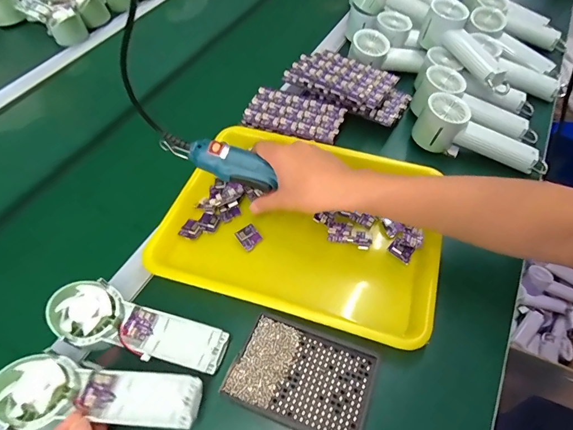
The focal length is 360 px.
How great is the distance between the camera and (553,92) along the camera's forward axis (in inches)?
22.00

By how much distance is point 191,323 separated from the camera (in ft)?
1.265

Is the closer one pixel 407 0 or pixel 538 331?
pixel 407 0

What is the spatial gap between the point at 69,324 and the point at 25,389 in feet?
0.200

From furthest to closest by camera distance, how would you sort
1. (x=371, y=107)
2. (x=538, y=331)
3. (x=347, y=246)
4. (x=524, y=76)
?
(x=538, y=331)
(x=524, y=76)
(x=371, y=107)
(x=347, y=246)

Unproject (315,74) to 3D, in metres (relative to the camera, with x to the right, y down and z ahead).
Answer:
(0.046, -0.220, 0.557)

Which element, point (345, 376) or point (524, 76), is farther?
point (524, 76)

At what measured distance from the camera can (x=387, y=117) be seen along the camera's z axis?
53.0 cm

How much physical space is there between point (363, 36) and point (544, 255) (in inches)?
17.42

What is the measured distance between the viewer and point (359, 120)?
546mm

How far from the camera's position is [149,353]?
37.5 centimetres

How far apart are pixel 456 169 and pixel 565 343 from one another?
2.442 ft

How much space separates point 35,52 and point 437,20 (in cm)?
82.6

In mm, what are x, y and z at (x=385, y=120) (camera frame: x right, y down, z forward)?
(150, -143, 529)

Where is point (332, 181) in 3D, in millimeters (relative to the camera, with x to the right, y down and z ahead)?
(51, -37, 387)

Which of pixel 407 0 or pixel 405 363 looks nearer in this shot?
pixel 405 363

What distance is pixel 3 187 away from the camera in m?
0.650

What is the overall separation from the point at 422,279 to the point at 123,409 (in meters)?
0.326

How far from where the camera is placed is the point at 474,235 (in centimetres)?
36.4

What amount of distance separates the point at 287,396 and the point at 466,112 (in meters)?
0.431

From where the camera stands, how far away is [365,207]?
14.93 inches

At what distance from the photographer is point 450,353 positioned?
39.2 cm

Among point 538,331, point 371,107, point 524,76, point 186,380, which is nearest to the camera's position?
point 186,380
